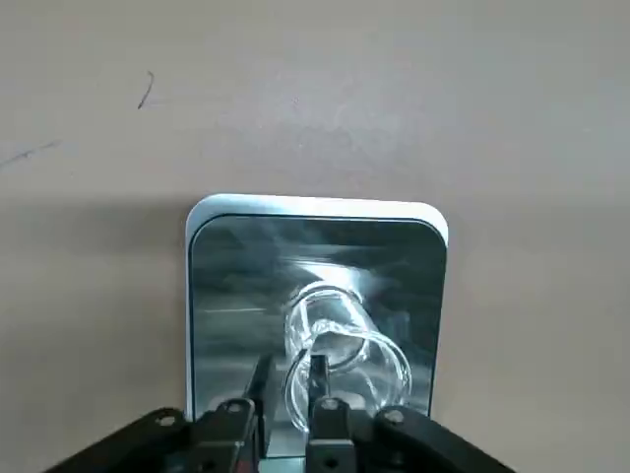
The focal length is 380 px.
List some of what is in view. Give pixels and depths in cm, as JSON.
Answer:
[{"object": "glossy black scale", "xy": [236, 276], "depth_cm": 20.0}]

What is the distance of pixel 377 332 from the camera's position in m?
0.20

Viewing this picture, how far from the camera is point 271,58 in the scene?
0.674 feet

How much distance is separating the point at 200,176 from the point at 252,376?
123 millimetres

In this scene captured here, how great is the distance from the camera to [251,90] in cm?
20.7

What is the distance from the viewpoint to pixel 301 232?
0.20 meters

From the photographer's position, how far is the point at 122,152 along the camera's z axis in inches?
8.11

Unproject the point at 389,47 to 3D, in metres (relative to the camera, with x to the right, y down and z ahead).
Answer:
(0.041, -0.106, 0.210)

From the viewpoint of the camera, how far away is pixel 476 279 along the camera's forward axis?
0.785 ft

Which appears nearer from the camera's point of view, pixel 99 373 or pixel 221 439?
pixel 221 439

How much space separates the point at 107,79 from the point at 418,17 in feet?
0.56

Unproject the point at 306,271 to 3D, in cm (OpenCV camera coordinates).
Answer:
(-0.5, 1.8, 20.2)

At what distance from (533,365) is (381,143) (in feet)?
0.59

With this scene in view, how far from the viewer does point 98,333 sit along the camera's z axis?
0.22 m

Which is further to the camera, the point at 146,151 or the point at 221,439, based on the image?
the point at 146,151

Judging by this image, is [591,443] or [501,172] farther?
[591,443]

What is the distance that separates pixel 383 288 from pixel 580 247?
0.460 ft

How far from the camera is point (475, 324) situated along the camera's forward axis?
245 millimetres
